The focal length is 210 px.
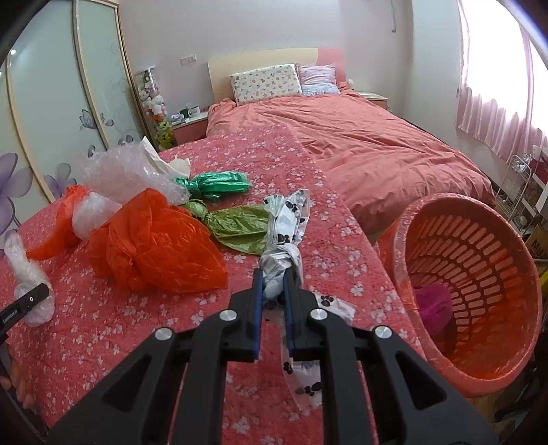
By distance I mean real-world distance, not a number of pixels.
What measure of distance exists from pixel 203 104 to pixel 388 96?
2422 millimetres

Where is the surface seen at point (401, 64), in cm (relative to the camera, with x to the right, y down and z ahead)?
(177.8, -220.7, 185.8)

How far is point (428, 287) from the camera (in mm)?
325

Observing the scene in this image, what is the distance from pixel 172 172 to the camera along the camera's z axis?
11.36 inches

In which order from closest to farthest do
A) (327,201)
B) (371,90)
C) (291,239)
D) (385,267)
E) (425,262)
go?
(291,239), (385,267), (327,201), (425,262), (371,90)

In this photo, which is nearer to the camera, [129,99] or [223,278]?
[223,278]

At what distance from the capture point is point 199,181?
26.2 cm

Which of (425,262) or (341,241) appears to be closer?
(341,241)

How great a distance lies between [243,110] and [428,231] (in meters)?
1.74

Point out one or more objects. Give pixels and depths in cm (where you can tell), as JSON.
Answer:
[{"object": "basket", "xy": [472, 284]}, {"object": "paw-print bag", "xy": [286, 236], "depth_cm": 14.1}]

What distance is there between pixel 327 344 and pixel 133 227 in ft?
0.57

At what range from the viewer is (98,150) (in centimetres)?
116.8

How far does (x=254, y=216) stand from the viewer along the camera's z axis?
0.22 metres

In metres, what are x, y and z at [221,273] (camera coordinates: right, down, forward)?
(-0.042, 0.040, 0.167)

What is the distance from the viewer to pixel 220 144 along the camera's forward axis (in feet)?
1.32

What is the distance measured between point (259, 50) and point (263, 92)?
59.0 centimetres

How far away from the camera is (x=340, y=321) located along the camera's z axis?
7.3cm

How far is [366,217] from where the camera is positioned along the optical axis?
607mm
